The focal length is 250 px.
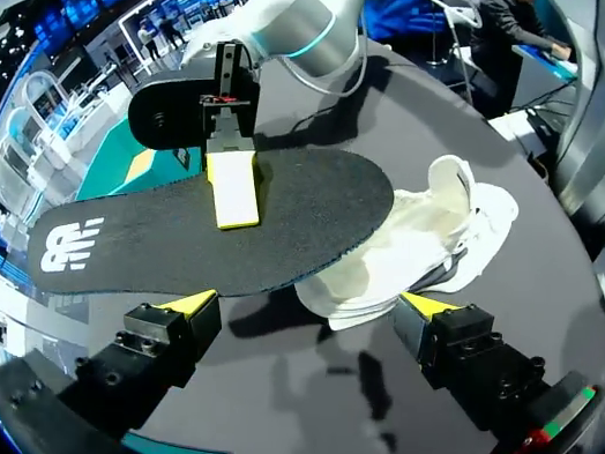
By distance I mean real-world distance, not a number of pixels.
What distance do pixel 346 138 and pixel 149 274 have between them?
40.8 centimetres

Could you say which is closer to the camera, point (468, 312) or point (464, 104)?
point (468, 312)

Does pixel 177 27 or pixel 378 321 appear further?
pixel 177 27

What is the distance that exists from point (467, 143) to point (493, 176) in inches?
3.25

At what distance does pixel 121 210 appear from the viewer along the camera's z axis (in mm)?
113

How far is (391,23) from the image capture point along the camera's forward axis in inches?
64.39

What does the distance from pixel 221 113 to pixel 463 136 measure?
1.386 ft

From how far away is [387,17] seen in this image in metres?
1.58

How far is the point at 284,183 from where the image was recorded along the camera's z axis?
14.4 cm

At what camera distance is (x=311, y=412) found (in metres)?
0.23

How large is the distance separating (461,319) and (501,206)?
0.25 metres

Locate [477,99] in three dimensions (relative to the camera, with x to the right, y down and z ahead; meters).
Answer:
(1.309, -0.938, 1.301)

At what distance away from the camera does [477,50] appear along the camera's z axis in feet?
3.04

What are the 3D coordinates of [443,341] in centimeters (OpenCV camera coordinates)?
(4.4, 3.8, 6.3)

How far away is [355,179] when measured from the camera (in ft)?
0.51

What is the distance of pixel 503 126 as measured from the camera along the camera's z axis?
577mm

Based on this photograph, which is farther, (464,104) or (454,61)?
(454,61)
